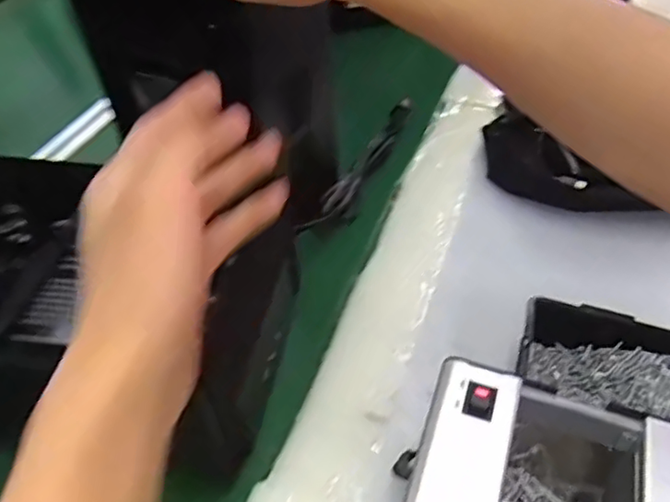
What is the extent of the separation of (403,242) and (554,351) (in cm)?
18.2

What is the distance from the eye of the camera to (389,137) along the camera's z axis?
2.243 ft

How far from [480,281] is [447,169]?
0.473 ft

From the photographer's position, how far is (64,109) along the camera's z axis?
41.37 inches

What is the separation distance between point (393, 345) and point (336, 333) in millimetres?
50

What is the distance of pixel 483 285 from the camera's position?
1.811 feet

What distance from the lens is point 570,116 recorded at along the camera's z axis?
0.261 metres

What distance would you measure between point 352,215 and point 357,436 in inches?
10.03

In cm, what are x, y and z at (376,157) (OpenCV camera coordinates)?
(4.6, -10.4, 67.3)

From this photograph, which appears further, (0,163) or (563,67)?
(0,163)

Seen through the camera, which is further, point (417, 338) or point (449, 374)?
point (417, 338)

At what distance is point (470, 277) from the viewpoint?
553mm

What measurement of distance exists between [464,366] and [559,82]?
5.96 inches

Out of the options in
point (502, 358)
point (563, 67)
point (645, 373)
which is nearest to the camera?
point (563, 67)

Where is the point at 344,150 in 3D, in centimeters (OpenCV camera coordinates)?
(1.0, -10.7, 63.8)

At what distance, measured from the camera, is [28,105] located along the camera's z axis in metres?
1.030

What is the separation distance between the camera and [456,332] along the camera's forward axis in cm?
51.7

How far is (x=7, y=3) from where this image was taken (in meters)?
0.948

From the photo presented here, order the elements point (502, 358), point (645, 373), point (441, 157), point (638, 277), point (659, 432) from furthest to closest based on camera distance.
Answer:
1. point (441, 157)
2. point (638, 277)
3. point (502, 358)
4. point (645, 373)
5. point (659, 432)

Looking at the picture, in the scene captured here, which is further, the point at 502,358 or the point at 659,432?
the point at 502,358

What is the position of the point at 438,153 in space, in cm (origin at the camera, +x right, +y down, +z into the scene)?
(11.3, -10.7, 65.7)

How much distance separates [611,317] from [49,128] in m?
0.972

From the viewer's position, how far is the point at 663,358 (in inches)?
17.13
